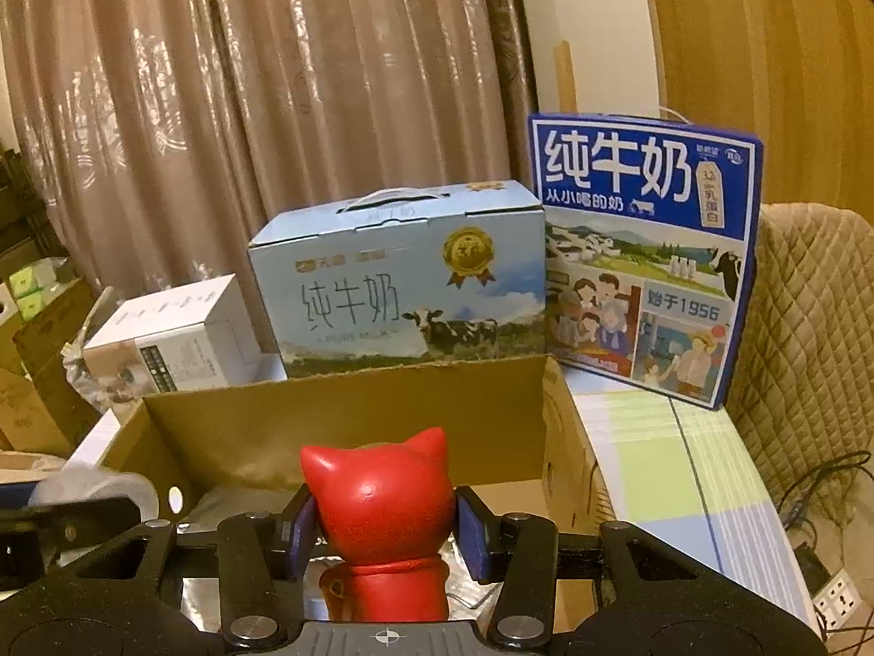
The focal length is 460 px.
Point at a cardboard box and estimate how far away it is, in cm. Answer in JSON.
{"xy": [386, 278], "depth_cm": 40.6}
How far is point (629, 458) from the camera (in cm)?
37.1
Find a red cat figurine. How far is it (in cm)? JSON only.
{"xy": [386, 500], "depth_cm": 11.6}
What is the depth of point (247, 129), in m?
1.131
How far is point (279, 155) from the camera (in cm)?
120.5
